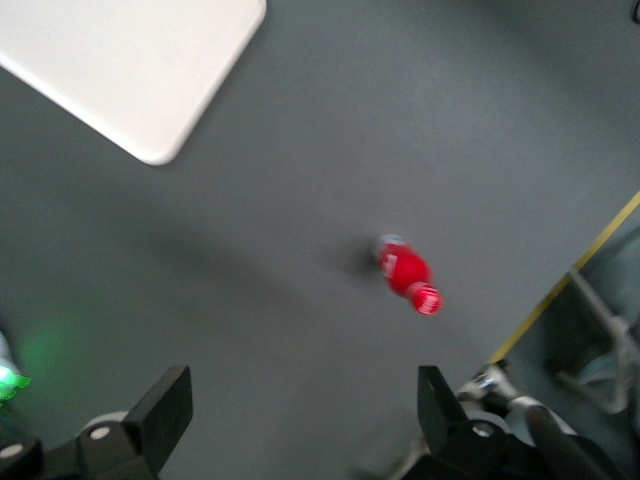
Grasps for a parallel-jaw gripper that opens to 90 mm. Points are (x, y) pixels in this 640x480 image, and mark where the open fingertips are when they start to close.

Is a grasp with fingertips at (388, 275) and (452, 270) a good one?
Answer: No

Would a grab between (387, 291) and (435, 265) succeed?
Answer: No

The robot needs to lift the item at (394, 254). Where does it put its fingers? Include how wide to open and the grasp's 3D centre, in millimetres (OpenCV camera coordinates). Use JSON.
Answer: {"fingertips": [[387, 292], [451, 289]], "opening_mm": 66, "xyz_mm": [96, 51, 389]}

